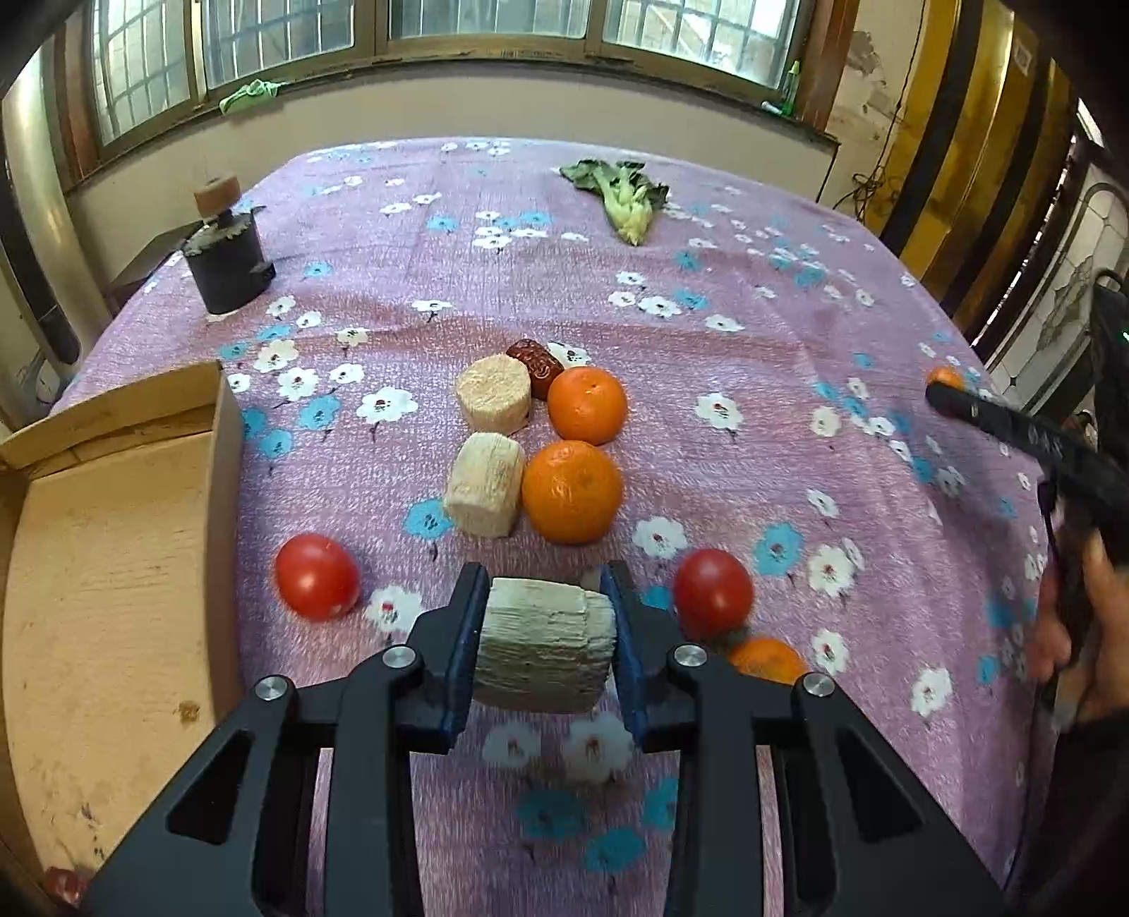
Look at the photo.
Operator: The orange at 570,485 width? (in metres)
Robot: I'd say 0.035 m.
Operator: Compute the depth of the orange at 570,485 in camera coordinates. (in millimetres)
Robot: It's about 145 mm away.
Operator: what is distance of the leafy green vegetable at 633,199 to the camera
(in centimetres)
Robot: The leafy green vegetable at 633,199 sits about 31.4 cm away.
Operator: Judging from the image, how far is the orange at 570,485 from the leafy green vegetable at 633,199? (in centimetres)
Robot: About 29.3 cm apart.
